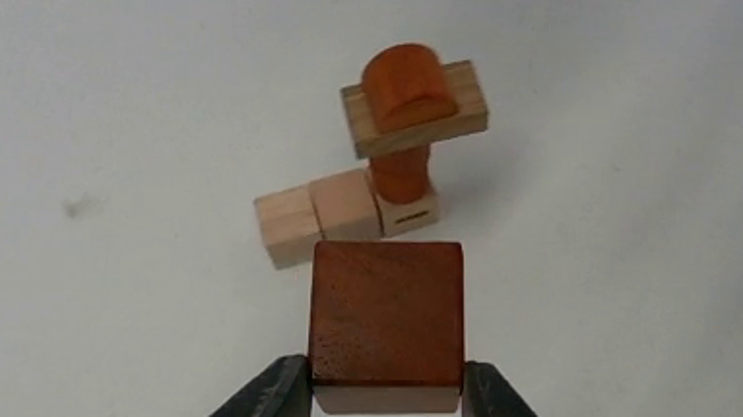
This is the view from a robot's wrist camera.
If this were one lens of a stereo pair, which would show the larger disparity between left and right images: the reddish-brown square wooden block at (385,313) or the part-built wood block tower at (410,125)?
The reddish-brown square wooden block
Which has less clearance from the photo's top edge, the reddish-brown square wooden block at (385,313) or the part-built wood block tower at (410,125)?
The part-built wood block tower
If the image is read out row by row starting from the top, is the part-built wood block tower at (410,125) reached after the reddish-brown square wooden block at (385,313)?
No
